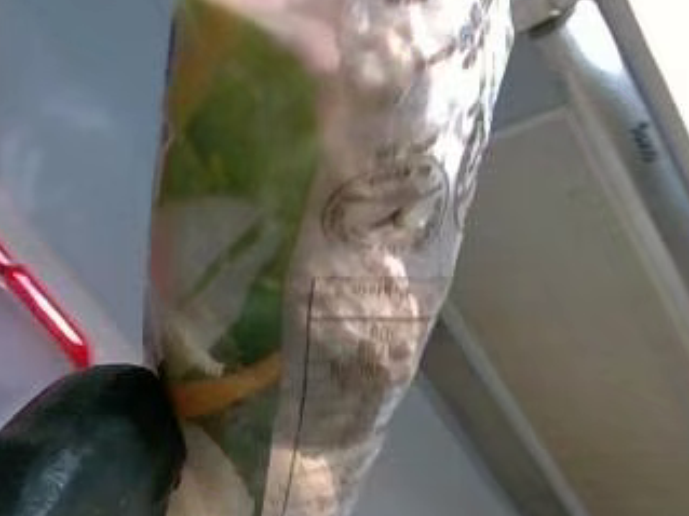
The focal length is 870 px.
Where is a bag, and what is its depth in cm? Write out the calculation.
Location: (318, 305)
Edge pixels: (148, 296), (418, 366)
Size in the image = √((418 - 148)² + (366 - 296)²) = 279 px
Real size ≈ 2.8 cm
Distance = focal length × real size / size in the image = 870 × 2.8 / 279 = 8.7 cm
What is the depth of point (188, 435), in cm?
9.1
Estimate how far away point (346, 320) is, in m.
0.08
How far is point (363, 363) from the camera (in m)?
0.09
